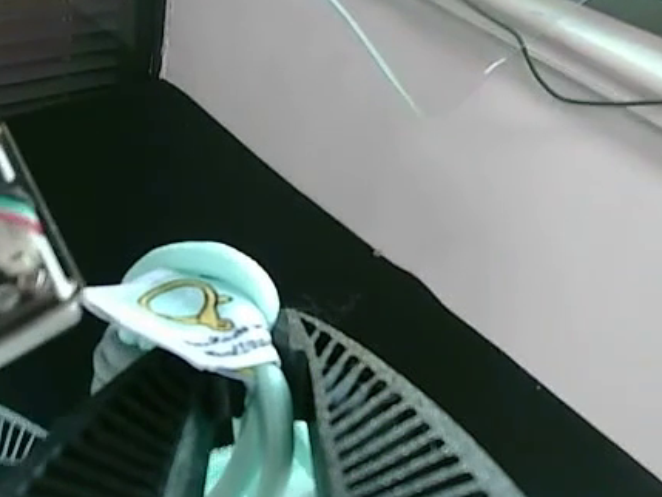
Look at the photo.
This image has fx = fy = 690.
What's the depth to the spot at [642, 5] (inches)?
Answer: 15.3 inches
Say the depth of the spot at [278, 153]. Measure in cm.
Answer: 70.5 centimeters
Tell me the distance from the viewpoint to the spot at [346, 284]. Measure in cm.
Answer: 62.1 centimeters
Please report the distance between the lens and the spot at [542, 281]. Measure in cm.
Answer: 51.8 centimeters
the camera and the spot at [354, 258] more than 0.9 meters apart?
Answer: Nope
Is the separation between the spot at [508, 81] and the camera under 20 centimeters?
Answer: Nope
